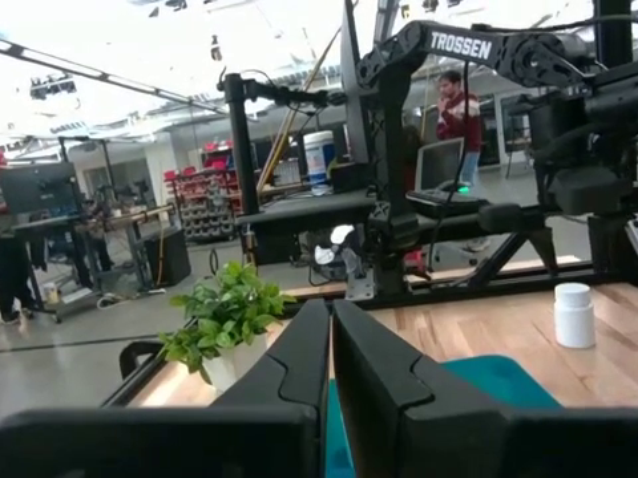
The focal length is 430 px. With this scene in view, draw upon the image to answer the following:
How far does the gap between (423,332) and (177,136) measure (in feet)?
13.524

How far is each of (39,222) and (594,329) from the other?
361.4 centimetres

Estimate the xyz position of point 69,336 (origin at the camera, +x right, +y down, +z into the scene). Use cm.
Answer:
(-173.1, 67.9, 286.0)

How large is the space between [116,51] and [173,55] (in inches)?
19.68

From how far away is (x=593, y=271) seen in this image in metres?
0.655

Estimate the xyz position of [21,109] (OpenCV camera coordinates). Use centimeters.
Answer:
(-286.2, -124.9, 394.7)

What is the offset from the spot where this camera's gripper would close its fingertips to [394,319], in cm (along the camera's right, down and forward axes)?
(10.6, 9.8, 52.8)

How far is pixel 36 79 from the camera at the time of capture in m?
3.894

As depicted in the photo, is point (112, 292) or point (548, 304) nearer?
point (548, 304)

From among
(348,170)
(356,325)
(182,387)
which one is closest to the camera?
(356,325)

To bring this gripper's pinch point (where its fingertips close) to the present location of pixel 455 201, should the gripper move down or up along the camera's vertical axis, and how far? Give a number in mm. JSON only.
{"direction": "up", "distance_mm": 109}

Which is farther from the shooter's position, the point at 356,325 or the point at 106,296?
the point at 106,296

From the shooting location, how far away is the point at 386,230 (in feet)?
2.264

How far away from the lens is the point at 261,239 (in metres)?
1.105

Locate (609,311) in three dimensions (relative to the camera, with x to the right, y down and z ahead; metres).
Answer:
(0.360, 0.090, 0.556)

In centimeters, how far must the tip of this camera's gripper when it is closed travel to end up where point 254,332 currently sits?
37.6

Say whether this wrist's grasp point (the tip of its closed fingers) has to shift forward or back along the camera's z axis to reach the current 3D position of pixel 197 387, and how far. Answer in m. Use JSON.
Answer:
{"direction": "forward", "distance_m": 0.410}

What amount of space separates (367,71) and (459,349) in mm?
425

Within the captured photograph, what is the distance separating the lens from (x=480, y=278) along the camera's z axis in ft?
2.225

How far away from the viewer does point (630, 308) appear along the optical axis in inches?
21.78

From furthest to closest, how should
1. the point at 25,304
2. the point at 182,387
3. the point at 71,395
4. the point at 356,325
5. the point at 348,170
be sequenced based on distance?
the point at 25,304 → the point at 71,395 → the point at 348,170 → the point at 182,387 → the point at 356,325

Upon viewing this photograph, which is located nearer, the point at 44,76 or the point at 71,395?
the point at 71,395

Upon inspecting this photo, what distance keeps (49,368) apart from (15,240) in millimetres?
1288

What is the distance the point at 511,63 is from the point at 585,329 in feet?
1.013

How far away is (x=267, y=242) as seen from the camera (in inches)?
43.84

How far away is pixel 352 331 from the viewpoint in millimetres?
86

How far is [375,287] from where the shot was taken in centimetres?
70.7
